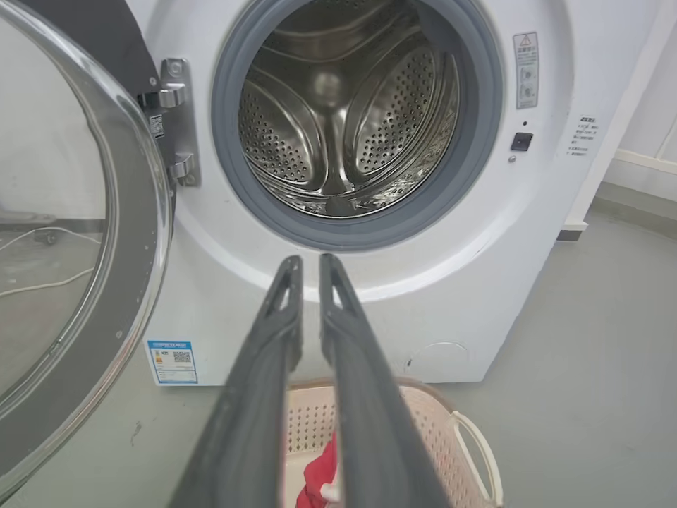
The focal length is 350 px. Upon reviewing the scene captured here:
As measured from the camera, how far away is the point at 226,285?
19.11 inches

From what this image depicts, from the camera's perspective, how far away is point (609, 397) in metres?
0.72

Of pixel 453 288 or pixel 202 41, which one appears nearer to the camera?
pixel 202 41

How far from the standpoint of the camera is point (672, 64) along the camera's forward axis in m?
1.34

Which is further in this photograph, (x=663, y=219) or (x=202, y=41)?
(x=663, y=219)

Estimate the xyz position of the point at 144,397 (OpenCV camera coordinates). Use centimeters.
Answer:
(-35.2, 26.0, 60.6)

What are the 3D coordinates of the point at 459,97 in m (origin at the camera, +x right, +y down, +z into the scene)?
(0.148, -0.193, 0.429)

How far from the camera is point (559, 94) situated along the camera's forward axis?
1.319 ft

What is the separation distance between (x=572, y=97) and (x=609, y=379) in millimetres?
658

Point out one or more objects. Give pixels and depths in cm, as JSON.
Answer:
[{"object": "door", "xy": [102, 42], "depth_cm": 24.5}, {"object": "machine", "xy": [503, 248], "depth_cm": 50.2}]

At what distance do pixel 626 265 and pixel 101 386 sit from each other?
57.13 inches

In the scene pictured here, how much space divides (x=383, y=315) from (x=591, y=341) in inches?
24.64

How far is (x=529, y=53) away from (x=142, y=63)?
0.40 m

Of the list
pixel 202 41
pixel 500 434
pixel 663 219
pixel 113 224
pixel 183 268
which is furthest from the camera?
pixel 663 219

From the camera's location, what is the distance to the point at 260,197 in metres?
0.44

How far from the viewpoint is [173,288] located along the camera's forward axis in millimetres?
477

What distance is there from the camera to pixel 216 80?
1.182ft

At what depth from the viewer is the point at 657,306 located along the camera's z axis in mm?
996
